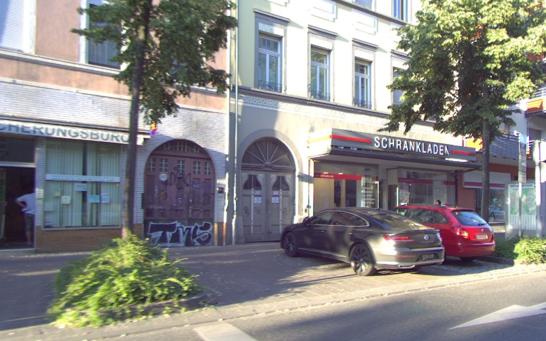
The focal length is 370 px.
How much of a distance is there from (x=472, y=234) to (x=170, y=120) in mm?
9303

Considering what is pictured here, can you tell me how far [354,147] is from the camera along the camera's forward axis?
51.2 ft

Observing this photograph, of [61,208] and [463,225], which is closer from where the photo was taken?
[463,225]

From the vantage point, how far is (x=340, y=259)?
9.55m

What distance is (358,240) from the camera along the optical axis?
8261mm

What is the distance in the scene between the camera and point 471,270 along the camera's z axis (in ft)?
28.2

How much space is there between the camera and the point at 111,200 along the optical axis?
11.2 meters

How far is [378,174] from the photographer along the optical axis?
57.6 ft

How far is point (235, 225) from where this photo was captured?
1304cm

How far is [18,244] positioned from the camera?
404 inches

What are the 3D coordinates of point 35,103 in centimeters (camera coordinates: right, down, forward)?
(-647, -174, 1027)

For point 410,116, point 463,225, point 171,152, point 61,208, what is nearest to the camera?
point 463,225

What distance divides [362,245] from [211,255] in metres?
4.14

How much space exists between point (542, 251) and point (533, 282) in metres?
4.12

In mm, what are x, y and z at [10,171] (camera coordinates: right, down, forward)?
(-10065, 28, 14328)

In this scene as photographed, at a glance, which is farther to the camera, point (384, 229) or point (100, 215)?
point (100, 215)

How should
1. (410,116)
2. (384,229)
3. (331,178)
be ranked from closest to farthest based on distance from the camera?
1. (384,229)
2. (410,116)
3. (331,178)

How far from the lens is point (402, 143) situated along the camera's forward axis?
50.9 ft

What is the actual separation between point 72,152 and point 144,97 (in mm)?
3560

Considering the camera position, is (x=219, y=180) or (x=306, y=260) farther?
(x=219, y=180)

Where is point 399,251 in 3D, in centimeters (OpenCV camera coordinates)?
(255, 157, 738)

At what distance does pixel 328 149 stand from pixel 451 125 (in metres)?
4.41

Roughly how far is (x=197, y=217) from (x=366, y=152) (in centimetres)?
676
